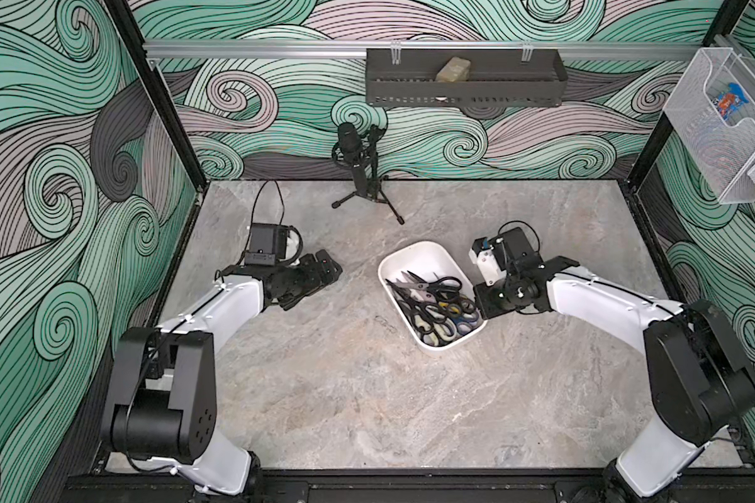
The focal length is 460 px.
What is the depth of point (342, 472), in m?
0.806
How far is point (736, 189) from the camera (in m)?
0.791
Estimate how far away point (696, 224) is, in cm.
102.9
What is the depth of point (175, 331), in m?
0.493
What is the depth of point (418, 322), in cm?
93.5
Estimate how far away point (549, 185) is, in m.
1.207
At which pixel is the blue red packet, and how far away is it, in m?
(733, 96), 0.848 m
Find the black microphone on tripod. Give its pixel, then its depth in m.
(357, 146), 0.982 m
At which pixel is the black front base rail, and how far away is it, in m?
(433, 498), 0.772 m
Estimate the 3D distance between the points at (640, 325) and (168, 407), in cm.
51.1
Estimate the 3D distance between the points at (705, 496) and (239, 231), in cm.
106.7
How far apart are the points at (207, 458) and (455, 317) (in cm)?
53.2
